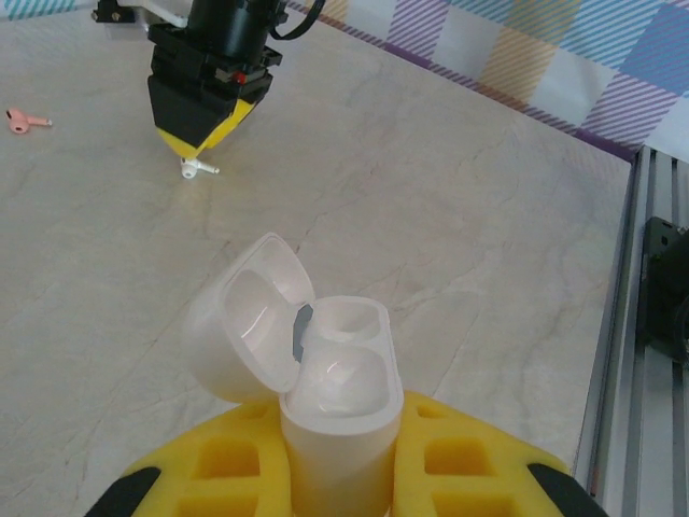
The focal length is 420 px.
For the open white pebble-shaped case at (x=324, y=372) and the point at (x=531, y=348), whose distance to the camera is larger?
The point at (x=531, y=348).
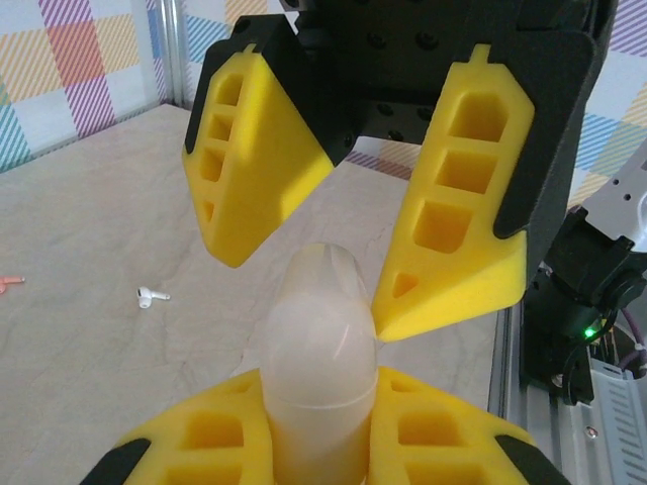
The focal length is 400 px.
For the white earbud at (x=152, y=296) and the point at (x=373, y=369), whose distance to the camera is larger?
The white earbud at (x=152, y=296).
